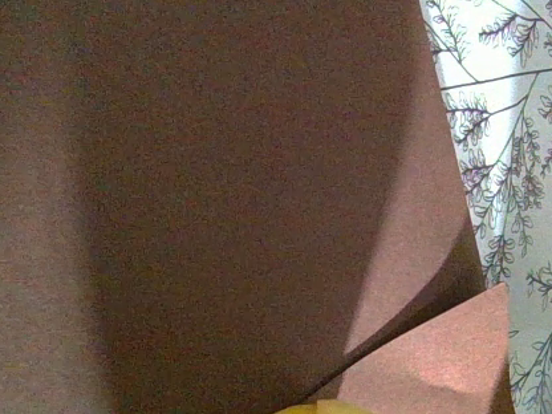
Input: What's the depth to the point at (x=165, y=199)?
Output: 8 centimeters.
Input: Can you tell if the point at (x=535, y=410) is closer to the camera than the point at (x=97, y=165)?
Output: No.
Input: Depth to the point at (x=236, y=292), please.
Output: 9 centimeters.
